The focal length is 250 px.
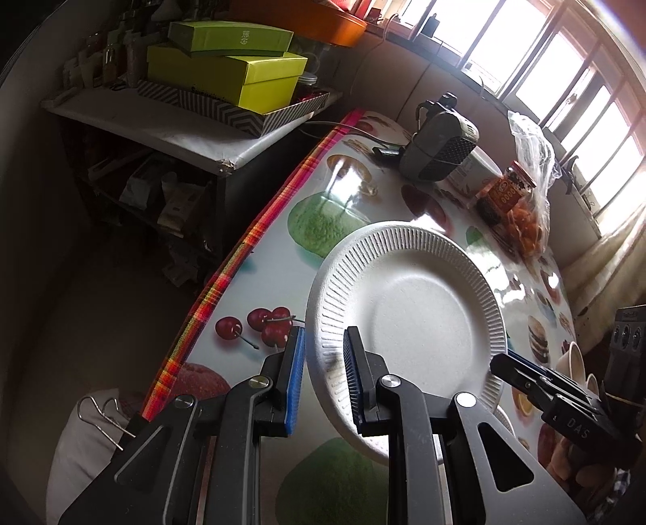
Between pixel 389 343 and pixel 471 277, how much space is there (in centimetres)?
10.0

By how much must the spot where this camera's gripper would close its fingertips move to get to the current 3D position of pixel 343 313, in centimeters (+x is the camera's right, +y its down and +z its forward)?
(1.3, -1.0, 1.0)

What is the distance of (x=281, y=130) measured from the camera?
0.335m

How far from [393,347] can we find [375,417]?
3.27 inches

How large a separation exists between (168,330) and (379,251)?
740 mm

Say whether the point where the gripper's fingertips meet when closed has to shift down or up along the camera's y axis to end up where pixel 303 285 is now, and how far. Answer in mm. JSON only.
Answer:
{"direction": "up", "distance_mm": 23}

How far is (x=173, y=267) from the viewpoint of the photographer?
69.9 centimetres

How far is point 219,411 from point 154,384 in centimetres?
10.2

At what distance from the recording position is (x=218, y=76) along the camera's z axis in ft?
0.783

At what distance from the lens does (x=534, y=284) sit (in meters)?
0.376

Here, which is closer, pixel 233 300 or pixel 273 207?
pixel 233 300

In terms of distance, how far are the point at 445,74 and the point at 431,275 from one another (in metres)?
0.594

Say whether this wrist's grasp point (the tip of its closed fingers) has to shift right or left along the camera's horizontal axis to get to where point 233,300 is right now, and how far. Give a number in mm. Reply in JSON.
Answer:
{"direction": "left", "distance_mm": 65}

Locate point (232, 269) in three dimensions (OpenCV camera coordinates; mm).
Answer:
(-70, -1, 188)

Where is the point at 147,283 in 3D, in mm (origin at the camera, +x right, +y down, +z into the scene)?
(-593, 44, 694)

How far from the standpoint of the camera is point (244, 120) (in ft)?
0.924

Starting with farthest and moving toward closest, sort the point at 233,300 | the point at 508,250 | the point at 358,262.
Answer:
1. the point at 508,250
2. the point at 233,300
3. the point at 358,262

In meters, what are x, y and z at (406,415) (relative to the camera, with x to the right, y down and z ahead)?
(0.025, 0.042, 0.061)

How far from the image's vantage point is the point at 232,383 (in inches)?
5.70

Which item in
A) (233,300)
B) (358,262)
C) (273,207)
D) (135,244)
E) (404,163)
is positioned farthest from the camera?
(135,244)

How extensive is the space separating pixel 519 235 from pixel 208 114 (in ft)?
2.029

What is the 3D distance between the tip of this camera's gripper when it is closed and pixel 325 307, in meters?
0.016

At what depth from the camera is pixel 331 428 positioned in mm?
149

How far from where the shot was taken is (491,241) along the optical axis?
1.218 ft

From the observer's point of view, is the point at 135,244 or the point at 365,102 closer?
the point at 365,102

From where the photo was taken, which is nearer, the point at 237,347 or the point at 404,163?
the point at 237,347

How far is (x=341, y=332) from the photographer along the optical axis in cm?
13.5
